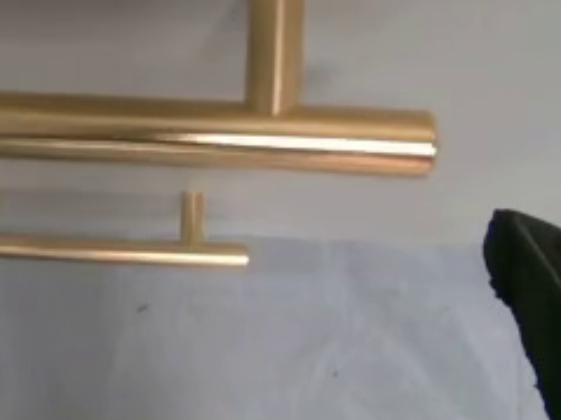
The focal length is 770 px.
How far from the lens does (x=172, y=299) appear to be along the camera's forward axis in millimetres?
517

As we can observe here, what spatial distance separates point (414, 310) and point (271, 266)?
10.3 centimetres

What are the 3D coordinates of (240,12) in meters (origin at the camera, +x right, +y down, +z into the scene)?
(-0.009, -0.041, 0.164)

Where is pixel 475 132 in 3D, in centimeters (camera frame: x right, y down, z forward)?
(5.9, -2.4, 25.3)

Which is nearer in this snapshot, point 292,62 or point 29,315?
point 292,62

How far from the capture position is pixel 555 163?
0.29 m

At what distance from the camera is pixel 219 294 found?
1.718ft

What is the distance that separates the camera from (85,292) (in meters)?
0.51

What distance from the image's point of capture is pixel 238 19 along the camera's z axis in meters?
0.17

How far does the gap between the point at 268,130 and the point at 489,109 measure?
4.11 inches

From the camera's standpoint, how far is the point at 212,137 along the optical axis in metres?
0.14

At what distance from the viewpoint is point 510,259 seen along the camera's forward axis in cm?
13.0

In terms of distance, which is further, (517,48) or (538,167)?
(538,167)

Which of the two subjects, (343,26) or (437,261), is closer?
(343,26)

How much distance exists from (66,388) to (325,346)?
0.18 metres

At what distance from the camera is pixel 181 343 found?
520 mm

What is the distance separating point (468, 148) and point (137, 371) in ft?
1.05

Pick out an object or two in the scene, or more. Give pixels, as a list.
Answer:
- bottom drawer [80, 249]
